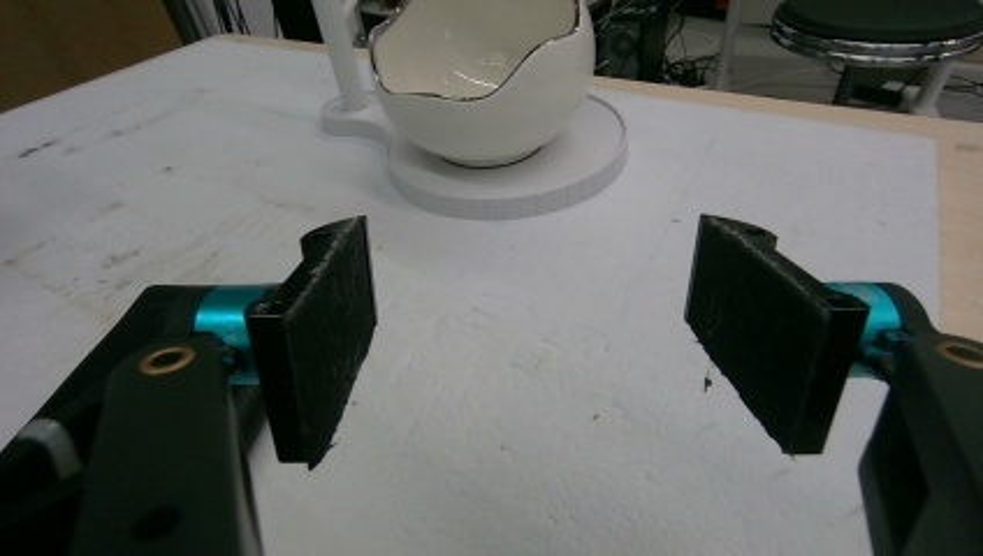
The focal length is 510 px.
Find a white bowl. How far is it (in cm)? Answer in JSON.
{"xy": [483, 63], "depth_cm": 34.6}
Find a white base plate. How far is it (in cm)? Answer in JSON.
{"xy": [529, 188], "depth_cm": 29.9}
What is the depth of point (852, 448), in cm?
17.8
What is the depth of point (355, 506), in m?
0.180
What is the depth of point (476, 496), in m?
0.178
